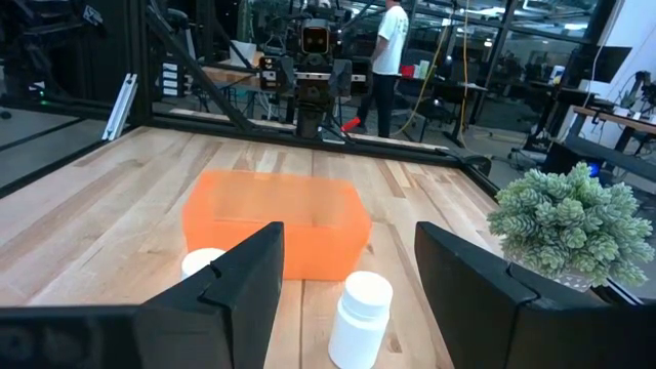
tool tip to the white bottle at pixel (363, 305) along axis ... 3.6 inches
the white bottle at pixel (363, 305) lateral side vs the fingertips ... right
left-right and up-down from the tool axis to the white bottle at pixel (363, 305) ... right 0.6 inches, down 4.1 inches
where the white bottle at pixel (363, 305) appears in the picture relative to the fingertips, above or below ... below
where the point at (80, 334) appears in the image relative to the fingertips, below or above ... below
